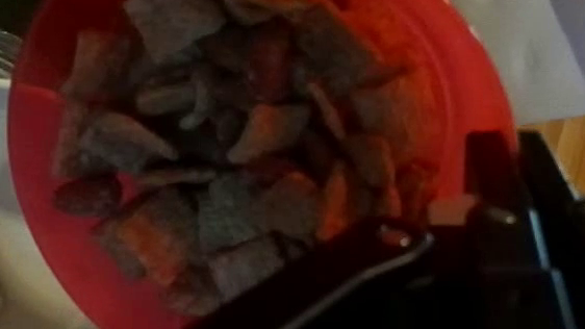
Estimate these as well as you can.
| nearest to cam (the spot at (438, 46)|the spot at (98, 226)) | spot at (438, 46) |
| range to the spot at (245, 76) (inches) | 7 |
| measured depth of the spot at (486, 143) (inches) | 6 |
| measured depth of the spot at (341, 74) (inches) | 6 |
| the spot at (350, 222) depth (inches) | 6 |
